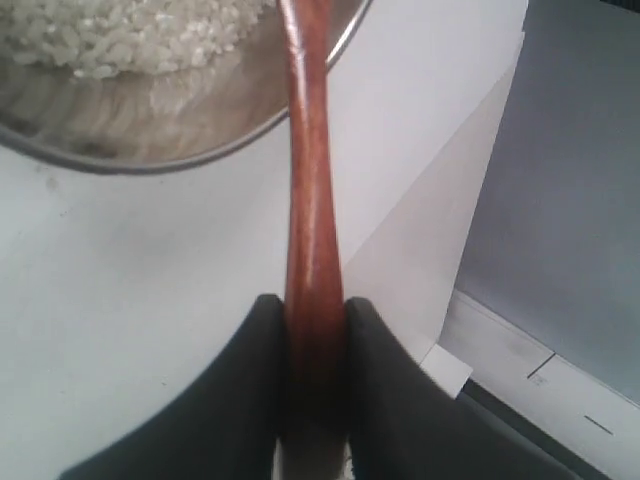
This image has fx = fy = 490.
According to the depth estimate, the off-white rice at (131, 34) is 132 mm from the camera.
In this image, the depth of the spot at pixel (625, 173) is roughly 1005 mm.
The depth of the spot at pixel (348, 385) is 102 mm.
